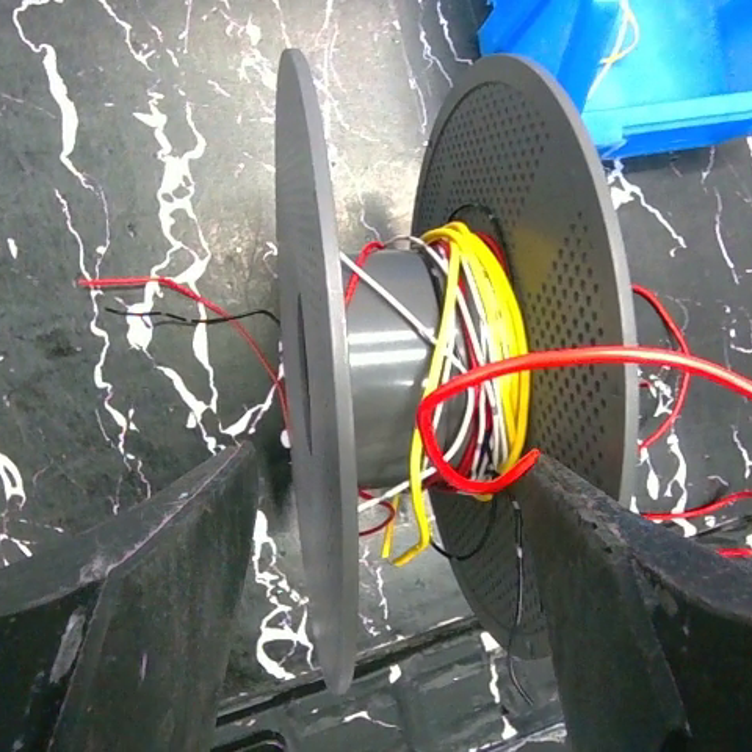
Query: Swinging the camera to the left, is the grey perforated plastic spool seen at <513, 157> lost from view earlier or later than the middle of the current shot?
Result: earlier
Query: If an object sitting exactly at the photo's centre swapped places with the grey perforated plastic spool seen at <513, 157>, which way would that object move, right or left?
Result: right
